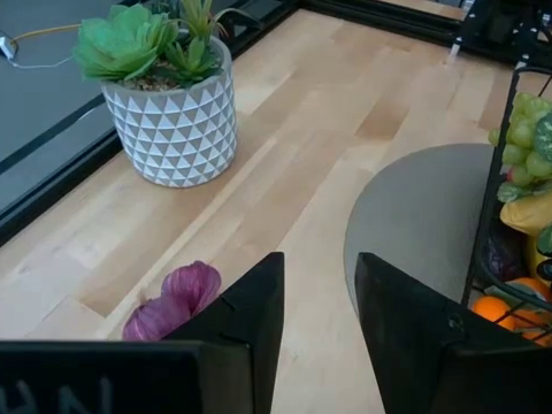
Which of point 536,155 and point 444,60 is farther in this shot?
point 444,60

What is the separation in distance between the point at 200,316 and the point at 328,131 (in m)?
0.472

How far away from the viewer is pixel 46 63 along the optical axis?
2.327 metres

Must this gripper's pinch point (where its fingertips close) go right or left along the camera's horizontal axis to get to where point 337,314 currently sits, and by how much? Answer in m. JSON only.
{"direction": "right", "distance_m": 0.046}

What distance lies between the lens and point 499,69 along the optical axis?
0.640 metres

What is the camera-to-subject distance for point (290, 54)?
64.8 cm

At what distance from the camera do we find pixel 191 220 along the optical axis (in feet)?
1.360

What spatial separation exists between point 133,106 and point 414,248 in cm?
31.7

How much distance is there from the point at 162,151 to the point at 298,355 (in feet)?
0.801

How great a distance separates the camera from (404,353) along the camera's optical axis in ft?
0.232

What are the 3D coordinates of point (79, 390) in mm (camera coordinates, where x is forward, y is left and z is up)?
(36, 19, -18)

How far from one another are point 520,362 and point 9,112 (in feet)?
8.207

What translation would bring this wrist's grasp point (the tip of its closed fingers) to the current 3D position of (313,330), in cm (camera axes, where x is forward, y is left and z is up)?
(23.0, -2.2, -9.3)

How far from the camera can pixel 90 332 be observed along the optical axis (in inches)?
12.89

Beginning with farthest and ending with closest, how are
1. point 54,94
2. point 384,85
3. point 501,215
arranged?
point 54,94 → point 384,85 → point 501,215

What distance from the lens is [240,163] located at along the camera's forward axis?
472 mm

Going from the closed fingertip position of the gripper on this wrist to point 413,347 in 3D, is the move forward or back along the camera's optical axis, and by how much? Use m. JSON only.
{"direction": "back", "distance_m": 0.042}

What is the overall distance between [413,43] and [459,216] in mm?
417

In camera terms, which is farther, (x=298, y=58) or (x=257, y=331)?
(x=298, y=58)

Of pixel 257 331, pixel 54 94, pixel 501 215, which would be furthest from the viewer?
pixel 54 94

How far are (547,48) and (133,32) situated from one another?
0.665 meters

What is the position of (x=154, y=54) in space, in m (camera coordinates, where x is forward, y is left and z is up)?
(0.341, 0.110, 0.139)

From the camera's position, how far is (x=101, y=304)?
346mm

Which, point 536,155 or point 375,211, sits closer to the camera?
point 536,155

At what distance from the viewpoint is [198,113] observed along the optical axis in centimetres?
36.9

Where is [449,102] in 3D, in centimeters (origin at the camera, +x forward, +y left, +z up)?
(56.4, -26.5, 16.0)

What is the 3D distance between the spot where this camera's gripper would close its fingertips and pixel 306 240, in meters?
0.294
